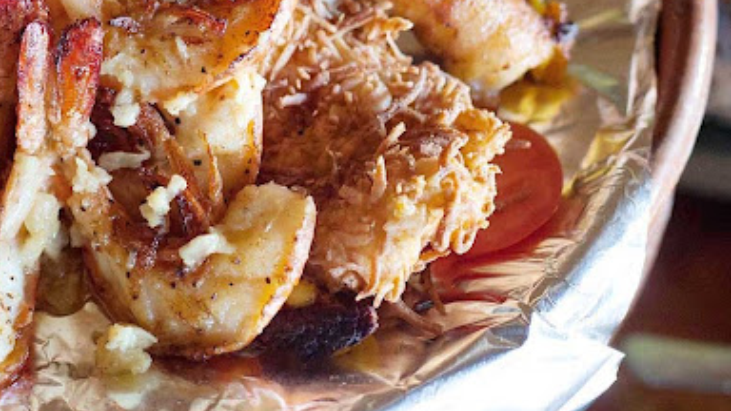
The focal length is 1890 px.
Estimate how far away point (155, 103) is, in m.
0.383
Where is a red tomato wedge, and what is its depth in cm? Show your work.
Location: (520, 193)
Edges: (436, 273), (545, 139)
Apparent size = √((545 − 436)² + (273 − 139)²) = 173 px
Actual size ≈ 3.8 cm
Distance = focal length × actual size ÷ apparent size = 1890 × 3.8 ÷ 173 = 41.5 cm
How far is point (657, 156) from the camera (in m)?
0.426
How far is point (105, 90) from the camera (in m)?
0.386
